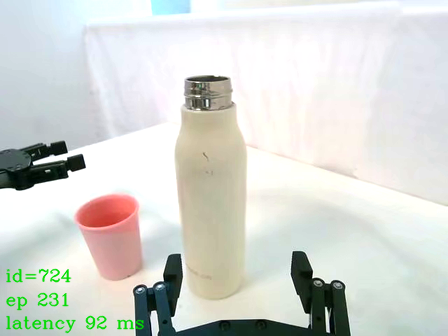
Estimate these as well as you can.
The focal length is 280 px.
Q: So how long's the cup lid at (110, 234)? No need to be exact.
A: 0.10 m
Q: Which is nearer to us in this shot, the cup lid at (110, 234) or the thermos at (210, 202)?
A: the thermos
